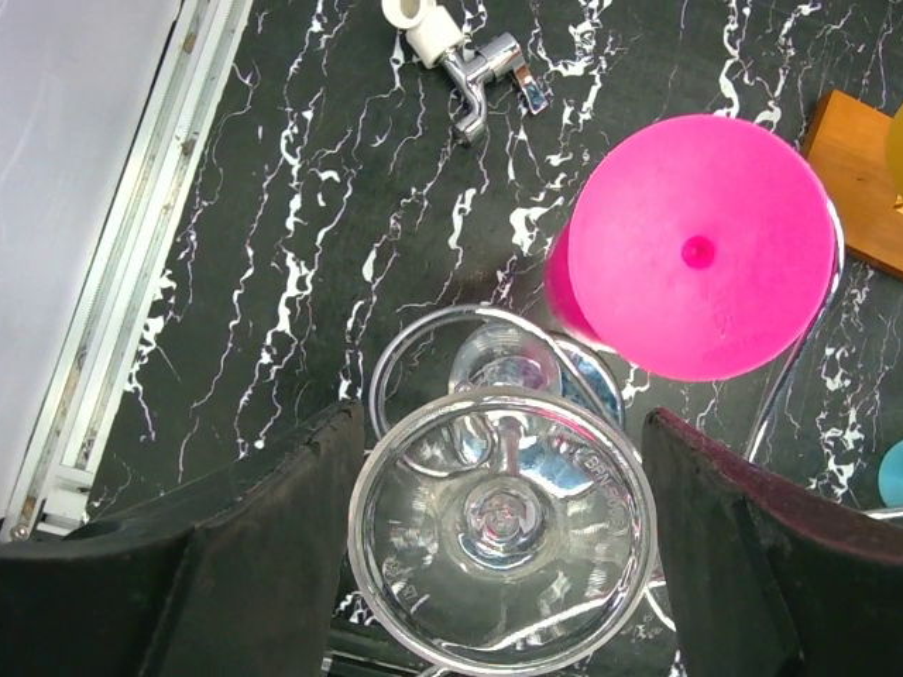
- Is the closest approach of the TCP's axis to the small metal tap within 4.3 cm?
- No
